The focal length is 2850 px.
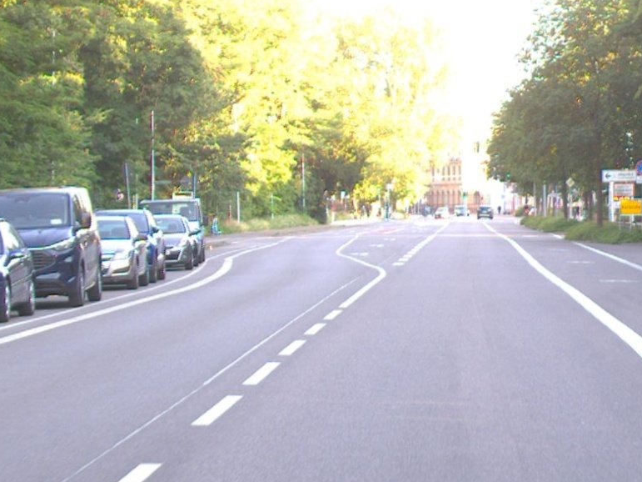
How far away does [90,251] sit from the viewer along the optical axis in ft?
151

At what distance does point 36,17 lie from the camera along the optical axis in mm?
77282

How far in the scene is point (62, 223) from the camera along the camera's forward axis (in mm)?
46339

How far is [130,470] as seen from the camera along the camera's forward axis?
50.2 feet
